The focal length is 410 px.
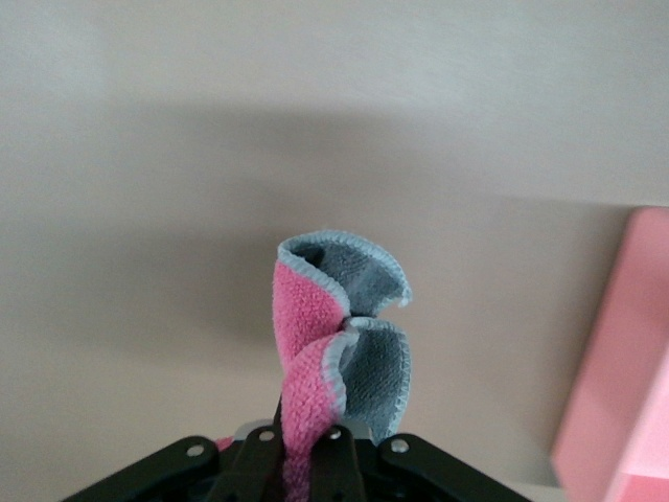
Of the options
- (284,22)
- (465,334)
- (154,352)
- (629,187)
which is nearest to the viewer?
(284,22)

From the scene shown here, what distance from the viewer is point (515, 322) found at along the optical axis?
1.307 ft

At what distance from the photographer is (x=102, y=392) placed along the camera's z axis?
1.544 feet

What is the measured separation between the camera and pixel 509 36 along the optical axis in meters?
0.313

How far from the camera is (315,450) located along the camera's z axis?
109 millimetres

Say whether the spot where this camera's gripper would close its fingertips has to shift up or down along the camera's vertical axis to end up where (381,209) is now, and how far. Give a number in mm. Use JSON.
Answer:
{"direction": "up", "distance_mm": 99}

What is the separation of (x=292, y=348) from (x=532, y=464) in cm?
44.6

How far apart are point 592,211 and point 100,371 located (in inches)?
21.11

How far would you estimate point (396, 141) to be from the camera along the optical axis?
1.141ft

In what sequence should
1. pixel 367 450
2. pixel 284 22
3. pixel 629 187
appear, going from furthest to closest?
pixel 629 187 → pixel 284 22 → pixel 367 450

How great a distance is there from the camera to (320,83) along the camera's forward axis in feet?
1.103

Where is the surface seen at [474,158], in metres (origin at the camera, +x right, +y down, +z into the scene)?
(0.118, -0.081, 0.348)

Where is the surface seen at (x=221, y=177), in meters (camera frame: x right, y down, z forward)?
(-0.106, -0.069, 0.371)

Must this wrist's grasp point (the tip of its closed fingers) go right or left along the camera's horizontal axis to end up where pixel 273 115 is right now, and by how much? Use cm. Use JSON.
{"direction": "left", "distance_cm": 4.4}

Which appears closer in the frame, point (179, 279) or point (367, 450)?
point (367, 450)

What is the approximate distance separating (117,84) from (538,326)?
0.451 m

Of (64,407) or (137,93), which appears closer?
(137,93)

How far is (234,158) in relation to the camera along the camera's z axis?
1.194ft

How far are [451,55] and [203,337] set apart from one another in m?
0.359

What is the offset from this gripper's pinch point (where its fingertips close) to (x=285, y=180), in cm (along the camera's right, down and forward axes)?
(-3.6, -12.5, 20.3)

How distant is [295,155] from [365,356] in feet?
0.779

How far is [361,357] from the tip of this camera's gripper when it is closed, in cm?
2.7

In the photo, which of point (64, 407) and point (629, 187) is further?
point (64, 407)

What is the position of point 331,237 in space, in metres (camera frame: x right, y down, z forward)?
(-0.002, -0.006, 0.162)

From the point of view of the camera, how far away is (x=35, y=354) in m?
0.459

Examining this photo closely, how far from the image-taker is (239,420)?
0.469m

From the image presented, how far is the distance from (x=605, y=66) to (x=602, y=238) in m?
0.145
